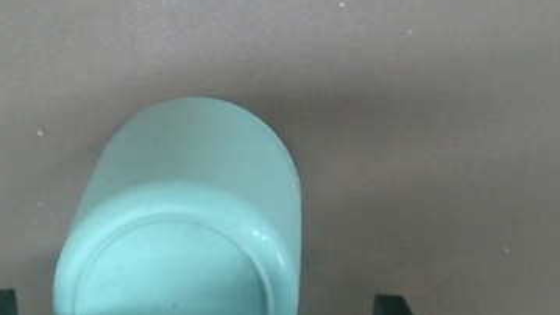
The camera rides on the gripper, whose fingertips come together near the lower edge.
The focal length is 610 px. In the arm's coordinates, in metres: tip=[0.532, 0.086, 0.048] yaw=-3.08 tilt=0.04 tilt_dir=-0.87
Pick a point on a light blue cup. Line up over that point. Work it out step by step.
Light blue cup: pixel (177, 283)
Spot straight below the gripper: (201, 309)
Offset right in the picture: about -0.003 m
Offset up in the picture: about 0.021 m
Picture right, in the arm's axes = (cos(yaw), sin(yaw)) = (cos(-3.08), sin(-3.08)) = (-0.998, -0.062)
Picture up, in the arm's axes = (-sin(yaw), cos(yaw)) = (0.062, -0.998)
Move = offset right * picture right + offset up * picture up = -0.003 * (-0.998, -0.062) + 0.021 * (0.062, -0.998) = (0.004, -0.021) m
Target = tip + move = (0.532, 0.086) + (0.004, -0.021) = (0.536, 0.065) m
Length of the move = sqrt(0.004^2 + (-0.021)^2) = 0.021 m
Lined up before the move (within 0.02 m)? 0.021 >= 0.02, so no
